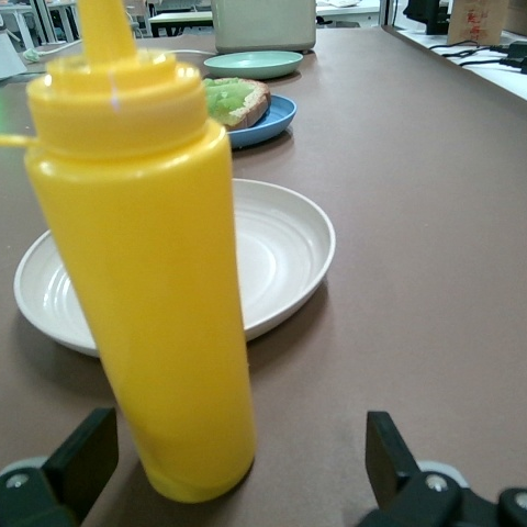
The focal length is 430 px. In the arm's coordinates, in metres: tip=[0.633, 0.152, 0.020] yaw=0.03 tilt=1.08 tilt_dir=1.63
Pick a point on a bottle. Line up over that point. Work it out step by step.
Bottle: pixel (149, 286)
Where the gripper would land: (245, 419)
Offset right in the picture ≈ -0.015 m
Offset up in the picture ≈ -0.019 m (measured parallel to the ground, though from here the point appears above the landing spot)
Picture right, in the arm's axes = (cos(yaw), sin(yaw)) = (cos(0.03), sin(0.03)) = (1.000, 0.030)
Picture up, in the arm's axes = (-sin(yaw), cos(yaw)) = (-0.030, 1.000)
Move = offset right × picture right + offset up × picture up = -0.015 × (1.000, 0.030) + (-0.019) × (-0.030, 1.000) = (-0.014, -0.019) m
New position = tip + move = (0.633, 0.152) + (-0.014, -0.019) = (0.619, 0.133) m
Length of the move = √((-0.014)² + (-0.019)²) = 0.024 m
Lined up already (within 0.02 m)? 0.024 ≥ 0.02, so no
